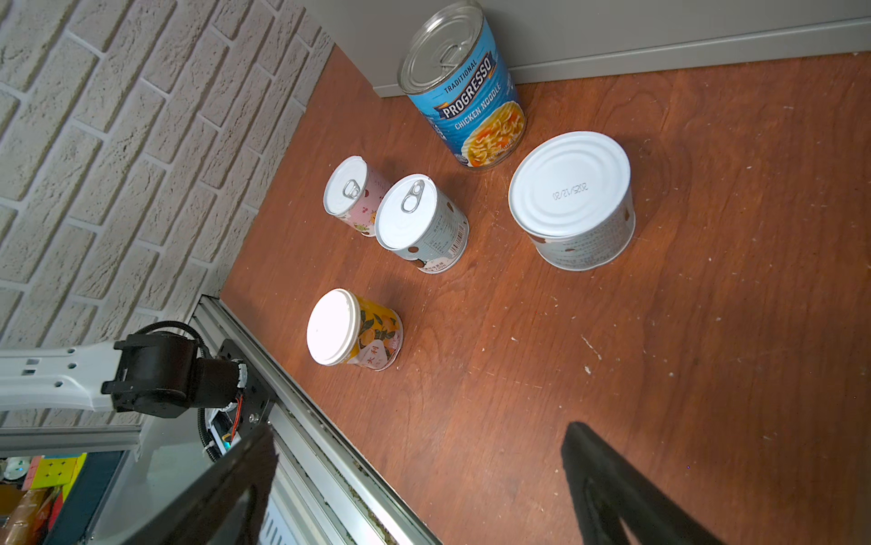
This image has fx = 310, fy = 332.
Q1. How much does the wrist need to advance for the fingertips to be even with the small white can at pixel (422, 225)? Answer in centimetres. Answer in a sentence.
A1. Ignoring sideways offset, the small white can at pixel (422, 225) is ahead of the fingertips along the gripper's axis by 19.7 centimetres.

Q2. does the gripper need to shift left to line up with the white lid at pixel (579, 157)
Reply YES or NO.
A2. NO

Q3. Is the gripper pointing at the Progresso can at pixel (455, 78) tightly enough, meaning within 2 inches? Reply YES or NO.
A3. NO

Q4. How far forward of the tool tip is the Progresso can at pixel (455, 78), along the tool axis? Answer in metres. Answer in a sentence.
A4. The approach depth from the fingertips to the Progresso can at pixel (455, 78) is about 0.216 metres.

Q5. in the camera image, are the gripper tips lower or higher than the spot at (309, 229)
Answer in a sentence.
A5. In the camera image, the gripper tips appear lower than the spot at (309, 229).

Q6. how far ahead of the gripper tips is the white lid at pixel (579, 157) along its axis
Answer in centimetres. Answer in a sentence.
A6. To be level with the white lid at pixel (579, 157), the gripper must still advance 15.3 centimetres.

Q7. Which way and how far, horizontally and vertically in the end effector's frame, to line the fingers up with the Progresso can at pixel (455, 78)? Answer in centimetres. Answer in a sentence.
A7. To line the gripper up with the Progresso can at pixel (455, 78) in its own frame, it should move 3.3 centimetres to the right and 10.3 centimetres up.

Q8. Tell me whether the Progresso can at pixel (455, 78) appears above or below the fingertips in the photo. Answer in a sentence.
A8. The Progresso can at pixel (455, 78) appears above the fingertips in the photo.

